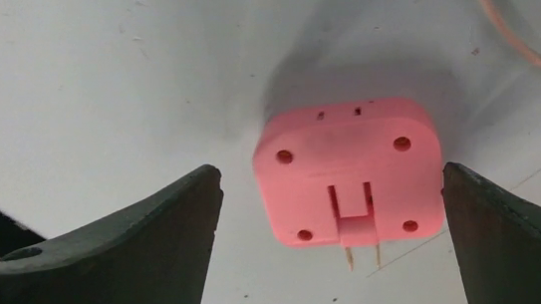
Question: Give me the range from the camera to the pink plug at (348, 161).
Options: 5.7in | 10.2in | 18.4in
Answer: 5.7in

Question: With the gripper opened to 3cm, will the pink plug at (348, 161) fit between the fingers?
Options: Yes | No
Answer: No

